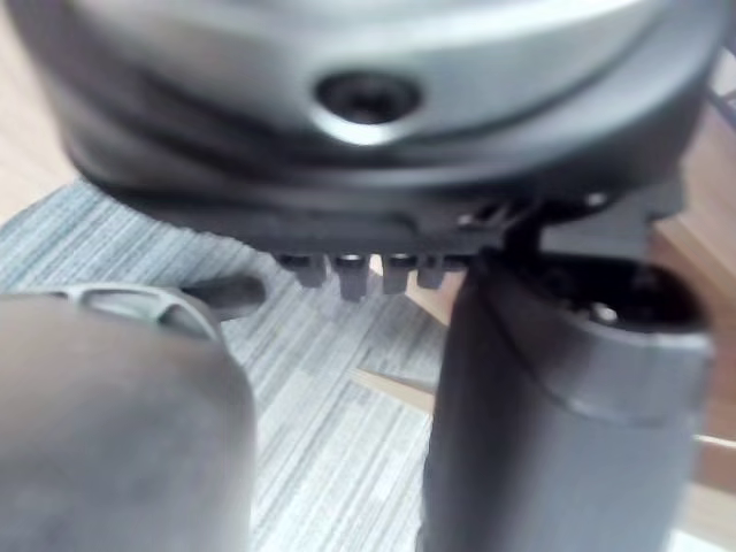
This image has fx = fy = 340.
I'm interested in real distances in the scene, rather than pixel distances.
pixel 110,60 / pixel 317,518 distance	639 millimetres
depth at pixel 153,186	56 millimetres
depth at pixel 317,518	555 millimetres
